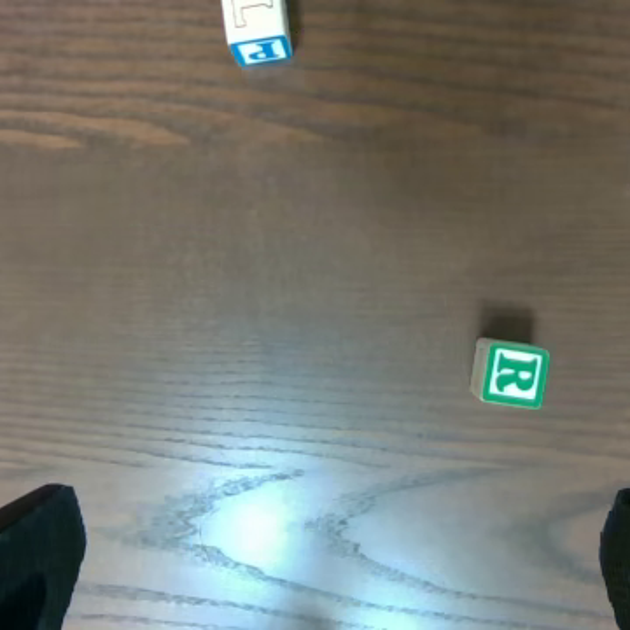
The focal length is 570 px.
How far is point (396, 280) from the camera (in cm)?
31.1
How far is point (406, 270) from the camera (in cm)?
31.0
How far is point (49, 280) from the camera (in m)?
0.320
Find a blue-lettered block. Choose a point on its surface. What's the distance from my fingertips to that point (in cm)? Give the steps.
Where the fingertips would meet: at (331, 517), depth: about 9.5 cm
Blue-lettered block: at (252, 34), depth: about 28.0 cm
Ahead = object depth - fingertip depth = 28.0 - 9.5 = 18.5 cm
Right of the fingertips: about -4.1 cm
Down from the fingertips: about -17.3 cm
Distance = sqrt(ahead^2 + right^2 + down^2) = sqrt(18.5^2 + (-4.1)^2 + (-17.3)^2) = 25.7 cm
